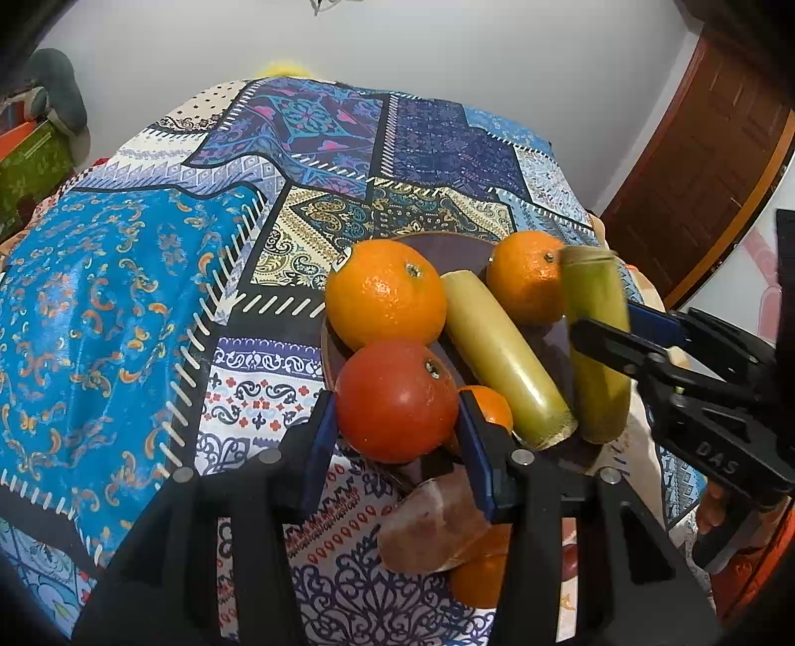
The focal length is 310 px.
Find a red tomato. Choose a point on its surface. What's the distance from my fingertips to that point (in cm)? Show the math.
Where the fingertips would meet: pixel (397, 400), depth ≈ 13.1 cm
Red tomato: pixel (396, 393), depth ≈ 9.7 cm
Forward = object depth − fingertip depth = 9.7 − 13.1 = -3.4 cm
Right of the fingertips ≈ 0.0 cm
Down from the fingertips ≈ -1.1 cm
Total distance = √(forward² + right² + down²) = √((-3.4)² + 0.0² + (-1.1)²) = 3.6 cm
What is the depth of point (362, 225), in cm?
24.1
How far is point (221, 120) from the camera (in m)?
0.246
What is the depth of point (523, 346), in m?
0.155
